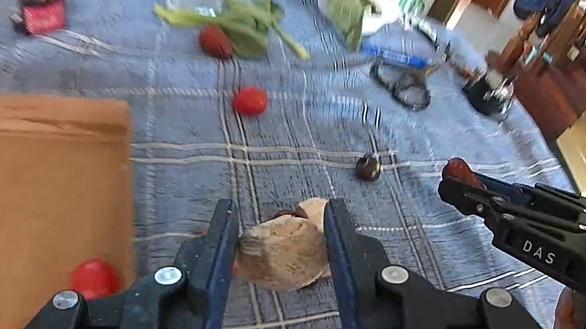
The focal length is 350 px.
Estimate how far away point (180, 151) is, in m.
0.28
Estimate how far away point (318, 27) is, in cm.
50.8
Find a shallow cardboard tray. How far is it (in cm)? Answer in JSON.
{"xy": [21, 185], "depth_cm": 20.3}
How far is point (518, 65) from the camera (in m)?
2.63
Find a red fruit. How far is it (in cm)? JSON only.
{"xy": [250, 101], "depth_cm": 32.2}
